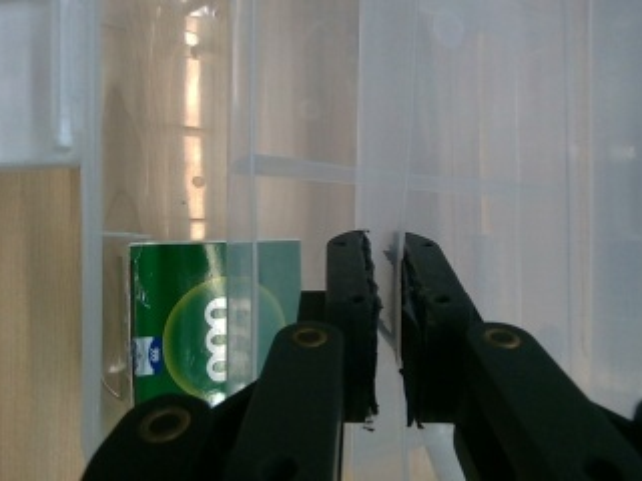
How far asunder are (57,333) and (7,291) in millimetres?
30

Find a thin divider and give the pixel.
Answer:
[388,161]

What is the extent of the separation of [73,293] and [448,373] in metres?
0.21

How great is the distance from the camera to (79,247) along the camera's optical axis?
0.764 ft

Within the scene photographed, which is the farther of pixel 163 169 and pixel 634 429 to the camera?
pixel 163 169

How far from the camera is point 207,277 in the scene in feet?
0.61

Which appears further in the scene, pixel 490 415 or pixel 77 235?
pixel 77 235

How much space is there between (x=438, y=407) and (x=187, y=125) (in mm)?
233

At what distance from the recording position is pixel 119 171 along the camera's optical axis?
24.7 cm

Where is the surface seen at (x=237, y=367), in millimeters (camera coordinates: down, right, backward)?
(55, -36, -190)

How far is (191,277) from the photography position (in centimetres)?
18.3

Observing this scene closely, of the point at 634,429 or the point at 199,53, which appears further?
the point at 199,53

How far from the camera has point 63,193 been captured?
23.0cm

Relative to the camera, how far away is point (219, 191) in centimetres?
27.3

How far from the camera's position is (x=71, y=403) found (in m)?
0.23

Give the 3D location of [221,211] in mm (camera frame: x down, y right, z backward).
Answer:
(-18, -61, -274)

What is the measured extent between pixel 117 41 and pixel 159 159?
0.07m

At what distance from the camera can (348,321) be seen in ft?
0.27
